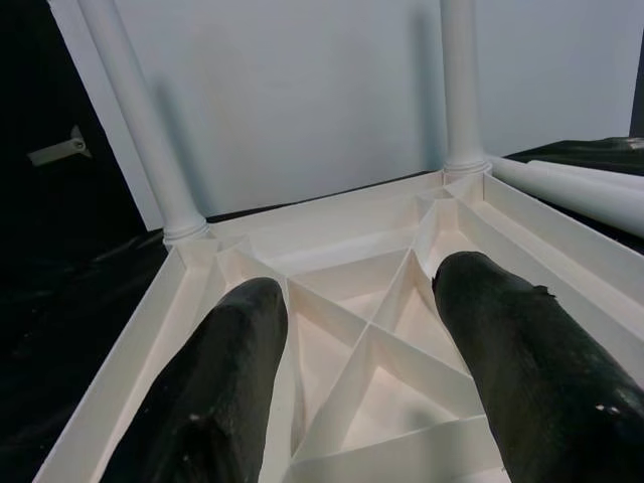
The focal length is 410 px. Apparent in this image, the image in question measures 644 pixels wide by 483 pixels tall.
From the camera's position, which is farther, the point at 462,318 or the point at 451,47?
the point at 451,47

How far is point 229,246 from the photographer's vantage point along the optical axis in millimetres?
429

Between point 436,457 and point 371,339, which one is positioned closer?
point 436,457

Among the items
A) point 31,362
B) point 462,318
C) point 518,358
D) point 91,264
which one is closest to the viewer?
point 518,358

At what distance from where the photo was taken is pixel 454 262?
0.100 m

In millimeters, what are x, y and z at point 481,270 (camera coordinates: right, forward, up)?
(33, 90, -6)

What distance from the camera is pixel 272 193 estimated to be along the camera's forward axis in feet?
2.182

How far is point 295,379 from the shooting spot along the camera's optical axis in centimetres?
24.7

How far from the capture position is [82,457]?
216 mm

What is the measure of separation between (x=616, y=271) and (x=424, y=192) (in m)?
0.216

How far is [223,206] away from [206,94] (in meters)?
0.175

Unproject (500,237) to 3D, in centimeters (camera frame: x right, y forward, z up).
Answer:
(13.9, 33.0, 0.5)

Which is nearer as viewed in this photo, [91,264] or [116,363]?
[116,363]

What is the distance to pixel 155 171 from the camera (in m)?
0.429

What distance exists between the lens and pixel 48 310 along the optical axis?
17.03 inches

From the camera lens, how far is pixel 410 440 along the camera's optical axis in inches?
6.73

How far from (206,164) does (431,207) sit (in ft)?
1.260

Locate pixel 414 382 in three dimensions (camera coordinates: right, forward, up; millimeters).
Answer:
(47, 227, -77)

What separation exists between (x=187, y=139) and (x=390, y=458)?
56.6 cm

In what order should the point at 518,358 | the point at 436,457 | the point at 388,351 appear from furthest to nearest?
the point at 388,351 → the point at 436,457 → the point at 518,358

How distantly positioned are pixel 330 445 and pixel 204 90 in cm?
54.2

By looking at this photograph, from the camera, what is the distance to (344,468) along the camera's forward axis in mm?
174
